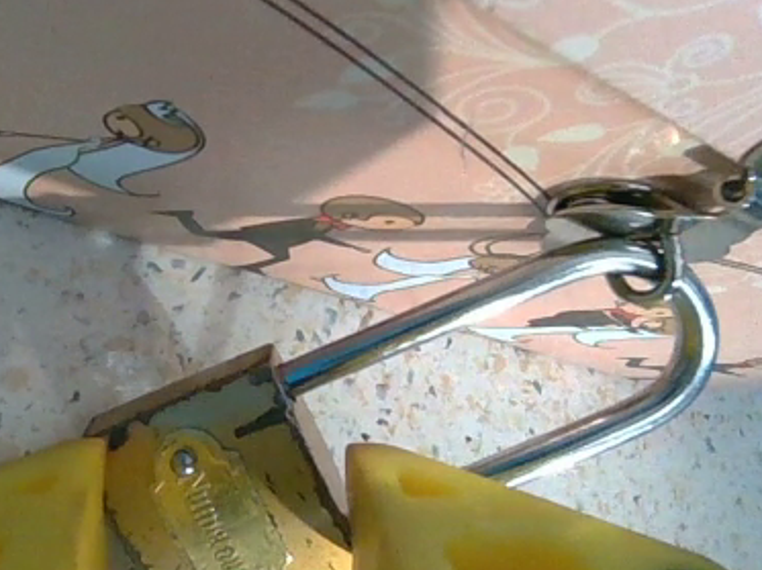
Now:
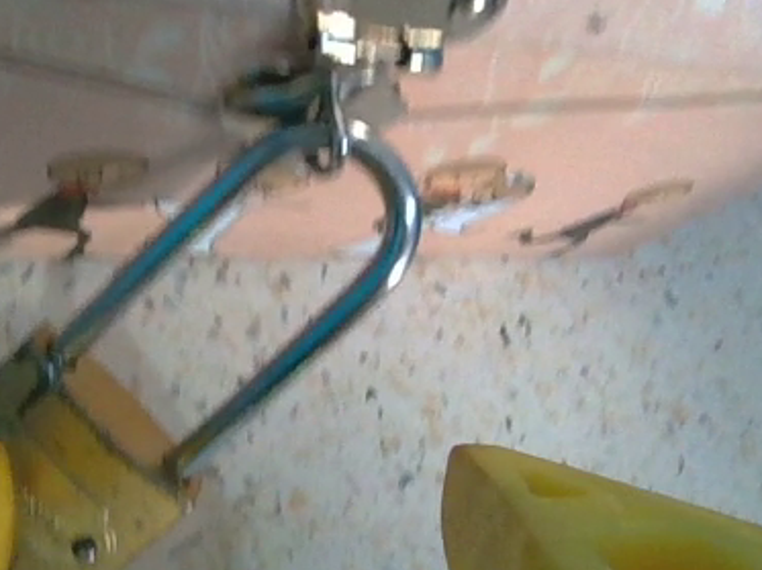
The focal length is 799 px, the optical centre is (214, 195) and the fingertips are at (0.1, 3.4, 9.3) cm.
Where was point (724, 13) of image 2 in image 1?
out of view
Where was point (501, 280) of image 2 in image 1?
[586, 392]
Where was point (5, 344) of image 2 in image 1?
[167, 344]
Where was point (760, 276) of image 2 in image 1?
out of view
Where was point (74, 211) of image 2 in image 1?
[299, 238]
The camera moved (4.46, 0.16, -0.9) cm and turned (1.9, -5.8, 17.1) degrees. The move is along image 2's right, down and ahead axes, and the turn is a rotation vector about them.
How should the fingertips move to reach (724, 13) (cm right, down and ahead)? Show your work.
In image 1: out of view, so can't triangulate
Depth by eye ≈ 9.0 cm
Right of the camera = (x - centre x) · depth / focal length = (724 - 214) · 9.0 / 799 = 5.7 cm
Down from the camera = (y - centre y) · depth / focal length = (13 - 195) · 9.0 / 799 = -2.1 cm
From the fingertips = (right, down, depth) - fingertips = (5.7, -2.1, 9.0) - (0.1, 3.4, 9.3) = (5.6, -5.5, -0.3) cm
If I closed now, would that point be between the fingertips? no
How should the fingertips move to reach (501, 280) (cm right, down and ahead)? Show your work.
In image 1: (586, 392)
Lens distortion: small
With the camera's turn undone = (586, 392) rotated by (-1.9, 5.8, -17.1) degrees = (741, 294)
Parallax in x = 741 - 501 = 240 px
Pixels from centre = 741 - 214 = 527 px
Depth = (focal length · move right - pixels from centre · move ahead) / parallax = (799 · 4.46 - 527 · (-0.9)) / 240 = (3563.54 - (-474.3)) / 240 = 4037.84 / 240 = 16.8 cm
Right of the camera = (x - centre x) · depth / focal length = (501 - 214) · 16.8 / 799 = 6.0 cm
Down from the camera = (y - centre y) · depth / focal length = (280 - 195) · 16.8 / 799 = 1.8 cm
From the fingertips = (right, down, depth) - fingertips = (6.0, 1.8, 16.8) - (0.1, 3.4, 9.3) = (5.9, -1.6, 7.5) cm
If I closed now, would that point be between the fingertips? no
